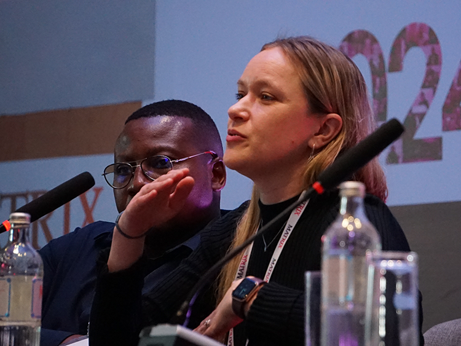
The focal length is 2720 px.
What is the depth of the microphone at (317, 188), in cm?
390.2
